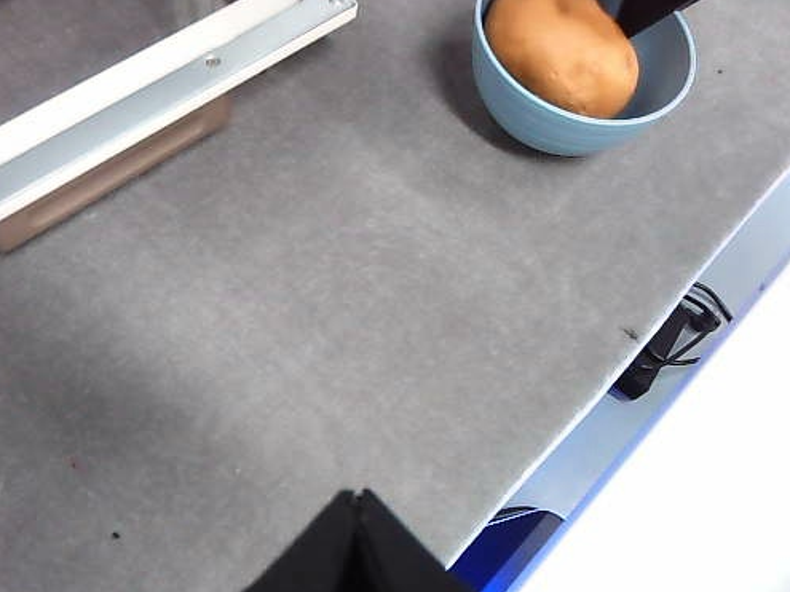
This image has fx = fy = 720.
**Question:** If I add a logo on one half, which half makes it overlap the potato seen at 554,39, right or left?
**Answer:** Right.

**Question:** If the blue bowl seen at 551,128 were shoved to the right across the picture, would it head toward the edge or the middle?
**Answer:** The edge.

